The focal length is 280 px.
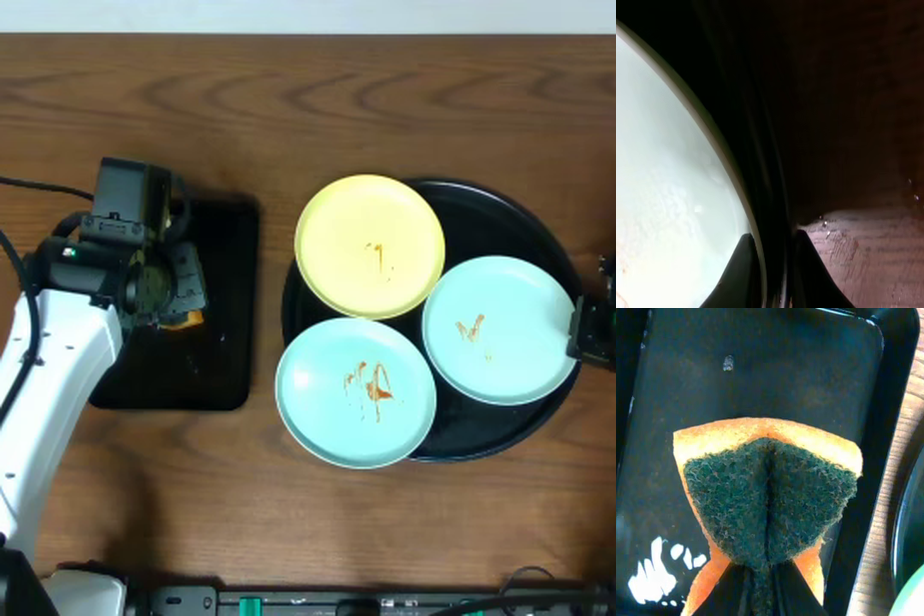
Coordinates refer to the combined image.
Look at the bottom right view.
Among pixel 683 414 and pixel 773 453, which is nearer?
pixel 773 453

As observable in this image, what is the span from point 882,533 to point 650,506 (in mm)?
188

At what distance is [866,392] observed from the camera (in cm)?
21.8

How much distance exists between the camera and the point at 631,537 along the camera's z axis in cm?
20.5

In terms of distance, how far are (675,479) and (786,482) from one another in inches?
5.93

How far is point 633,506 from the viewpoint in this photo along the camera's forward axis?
204 mm

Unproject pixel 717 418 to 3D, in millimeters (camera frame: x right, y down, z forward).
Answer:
(-39, -32, 206)

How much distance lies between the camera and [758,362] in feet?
0.676

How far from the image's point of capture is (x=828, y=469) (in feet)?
0.238

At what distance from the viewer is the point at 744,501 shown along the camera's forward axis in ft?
0.243

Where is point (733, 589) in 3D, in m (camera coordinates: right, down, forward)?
(-0.008, 0.030, 0.064)

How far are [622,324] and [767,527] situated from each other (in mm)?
161

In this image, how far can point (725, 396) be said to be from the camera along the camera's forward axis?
0.674 ft

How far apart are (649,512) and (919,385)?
23.6cm

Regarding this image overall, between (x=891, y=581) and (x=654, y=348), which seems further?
(x=891, y=581)

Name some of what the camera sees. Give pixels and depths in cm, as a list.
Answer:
- rectangular black tray (701, 385): 20.3 cm

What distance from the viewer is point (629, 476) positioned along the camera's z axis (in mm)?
201

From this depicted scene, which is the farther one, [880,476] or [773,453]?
[880,476]
